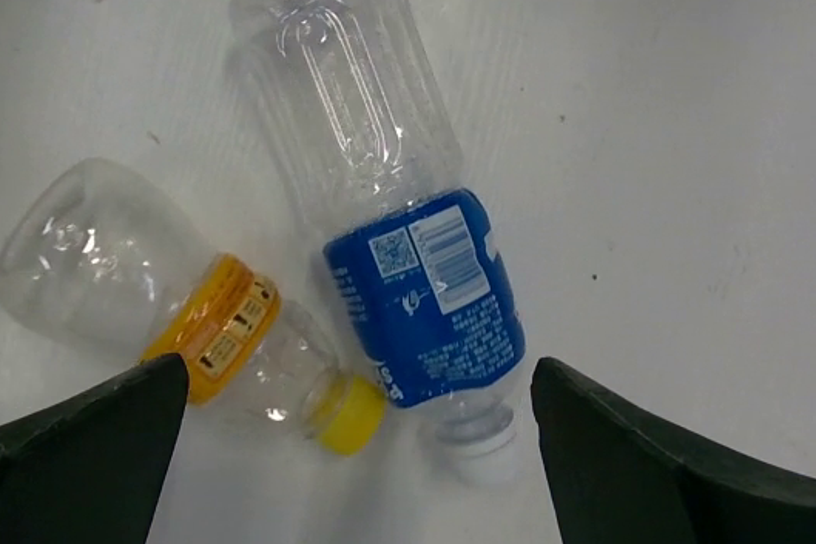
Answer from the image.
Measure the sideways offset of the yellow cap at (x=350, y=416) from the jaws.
0.2 inches to the left
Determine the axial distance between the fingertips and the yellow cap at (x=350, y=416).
1.4 inches
